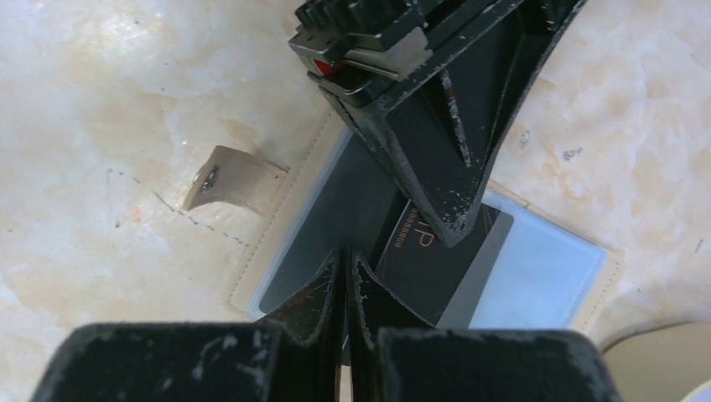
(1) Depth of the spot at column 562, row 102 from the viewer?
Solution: ~6.5 in
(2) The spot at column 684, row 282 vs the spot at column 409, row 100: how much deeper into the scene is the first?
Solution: ~3.2 in
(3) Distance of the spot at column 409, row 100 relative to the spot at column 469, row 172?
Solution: ~1.6 in
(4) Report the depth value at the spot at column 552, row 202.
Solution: ~6.7 in
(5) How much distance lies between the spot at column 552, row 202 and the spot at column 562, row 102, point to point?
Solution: ~1.8 in
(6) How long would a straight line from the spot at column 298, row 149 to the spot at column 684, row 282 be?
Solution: ~8.3 in
